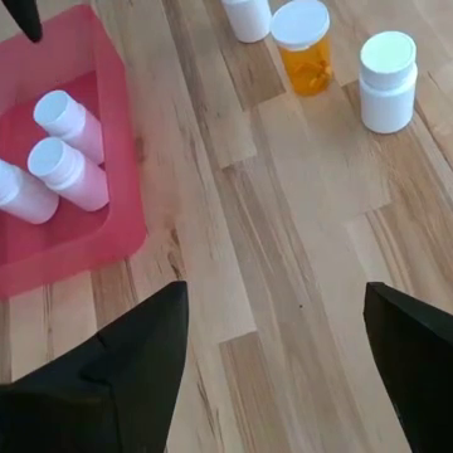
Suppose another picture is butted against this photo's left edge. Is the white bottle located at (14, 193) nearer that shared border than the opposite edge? yes
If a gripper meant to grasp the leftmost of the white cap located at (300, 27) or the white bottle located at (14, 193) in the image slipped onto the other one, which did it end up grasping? the white cap
